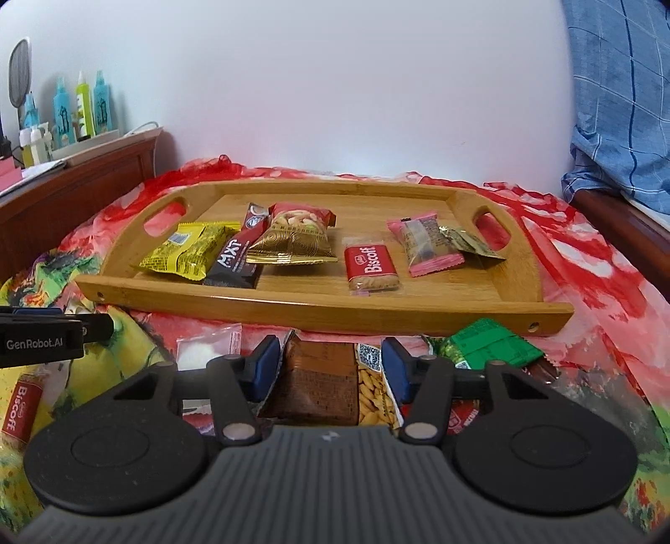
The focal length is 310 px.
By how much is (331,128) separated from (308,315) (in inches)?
20.93

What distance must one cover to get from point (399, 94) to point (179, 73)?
1.703 feet

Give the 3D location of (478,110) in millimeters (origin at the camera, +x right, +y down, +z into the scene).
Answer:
(298, -316, 528)

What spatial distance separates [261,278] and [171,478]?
0.637 ft

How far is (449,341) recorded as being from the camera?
0.489 ft

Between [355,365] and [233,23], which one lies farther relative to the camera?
[233,23]

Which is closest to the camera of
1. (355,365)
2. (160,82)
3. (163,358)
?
(355,365)

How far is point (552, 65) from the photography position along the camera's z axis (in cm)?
42.7

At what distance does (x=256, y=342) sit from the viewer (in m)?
0.180

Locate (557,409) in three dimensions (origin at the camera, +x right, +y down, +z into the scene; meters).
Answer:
(0.053, 0.034, 0.054)

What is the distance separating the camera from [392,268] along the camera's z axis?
227 millimetres

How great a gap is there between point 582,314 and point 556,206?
0.428 m

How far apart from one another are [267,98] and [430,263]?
55.1 cm

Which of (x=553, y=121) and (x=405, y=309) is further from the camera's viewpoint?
(x=553, y=121)

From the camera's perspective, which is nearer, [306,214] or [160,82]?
[306,214]

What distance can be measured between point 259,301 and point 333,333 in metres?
0.049

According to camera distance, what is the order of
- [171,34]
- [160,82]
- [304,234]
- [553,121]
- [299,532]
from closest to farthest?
[299,532], [304,234], [553,121], [171,34], [160,82]

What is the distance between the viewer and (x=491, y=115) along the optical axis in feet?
1.723

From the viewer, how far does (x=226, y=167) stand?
67.9 centimetres

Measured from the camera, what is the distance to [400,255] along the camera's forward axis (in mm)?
258

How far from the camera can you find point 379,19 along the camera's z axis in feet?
1.548

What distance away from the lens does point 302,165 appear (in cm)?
66.0

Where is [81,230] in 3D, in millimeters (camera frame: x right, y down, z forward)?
(-423, -60, 401)
